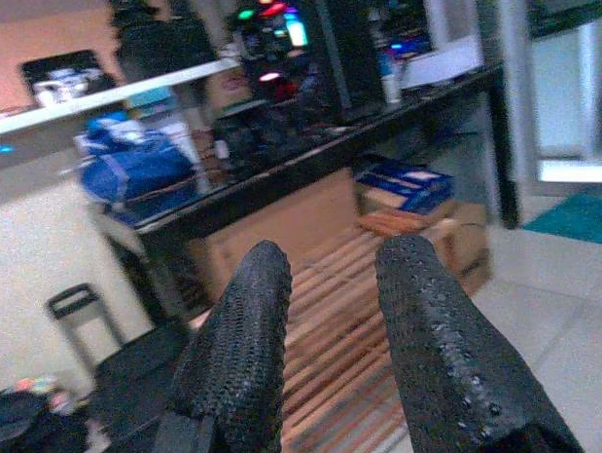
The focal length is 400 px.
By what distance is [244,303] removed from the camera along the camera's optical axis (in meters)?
0.072

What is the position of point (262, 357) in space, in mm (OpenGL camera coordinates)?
(-6, -21, -64)

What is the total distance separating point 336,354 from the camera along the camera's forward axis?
0.893 metres

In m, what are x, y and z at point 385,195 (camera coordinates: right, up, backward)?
(0.244, 0.090, -1.150)

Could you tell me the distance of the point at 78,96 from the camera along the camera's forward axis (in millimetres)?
1141

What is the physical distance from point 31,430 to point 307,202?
37.46 inches

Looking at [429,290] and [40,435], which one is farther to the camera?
[40,435]

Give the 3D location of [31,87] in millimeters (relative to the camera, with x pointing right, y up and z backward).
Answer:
(-774, 400, -1137)

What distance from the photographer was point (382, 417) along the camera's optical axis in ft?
3.173

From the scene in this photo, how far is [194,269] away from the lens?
34.99 inches

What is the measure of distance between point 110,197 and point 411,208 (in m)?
0.809

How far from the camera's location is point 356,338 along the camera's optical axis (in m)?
0.919

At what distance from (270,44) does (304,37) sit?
22.1cm

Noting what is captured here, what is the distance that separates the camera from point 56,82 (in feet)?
3.798

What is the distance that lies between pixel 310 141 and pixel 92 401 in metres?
0.870

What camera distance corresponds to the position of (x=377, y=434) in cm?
94.6

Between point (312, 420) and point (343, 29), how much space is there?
3.016 ft

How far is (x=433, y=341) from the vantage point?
0.065 metres

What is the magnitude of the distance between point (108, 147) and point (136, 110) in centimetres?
16.1
